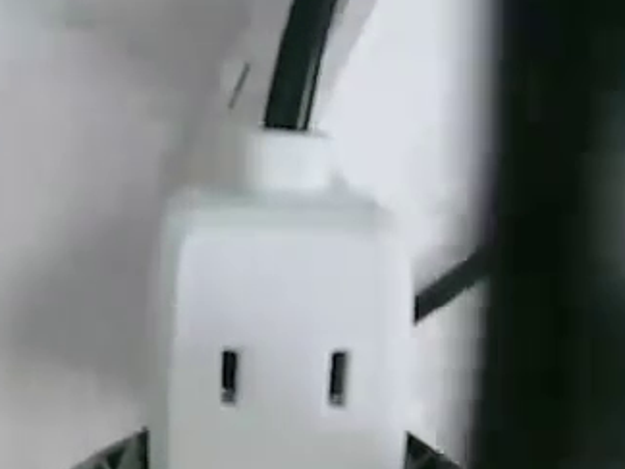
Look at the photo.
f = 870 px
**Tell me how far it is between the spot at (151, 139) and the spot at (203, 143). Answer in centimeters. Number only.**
0.8

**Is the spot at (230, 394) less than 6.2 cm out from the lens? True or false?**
False.

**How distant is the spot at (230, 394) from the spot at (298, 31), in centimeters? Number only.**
4.5

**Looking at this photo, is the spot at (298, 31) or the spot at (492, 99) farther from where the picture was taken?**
spot at (492, 99)

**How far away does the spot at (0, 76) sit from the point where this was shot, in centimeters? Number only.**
13.4

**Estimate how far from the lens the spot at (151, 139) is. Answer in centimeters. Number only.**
13.5

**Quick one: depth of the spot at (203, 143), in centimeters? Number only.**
13.6

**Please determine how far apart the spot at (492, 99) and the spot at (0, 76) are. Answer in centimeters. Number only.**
7.6

